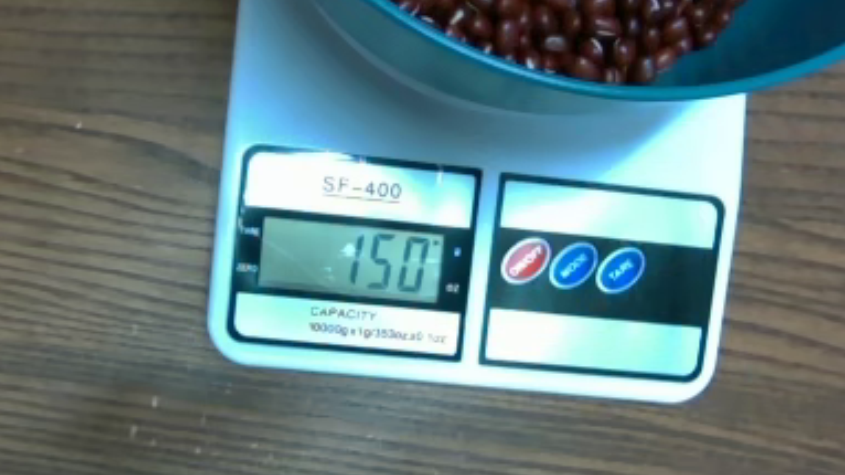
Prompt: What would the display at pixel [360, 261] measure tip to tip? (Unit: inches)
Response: 2.0 in.

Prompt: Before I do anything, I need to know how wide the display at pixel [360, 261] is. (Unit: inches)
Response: 0.8 in.

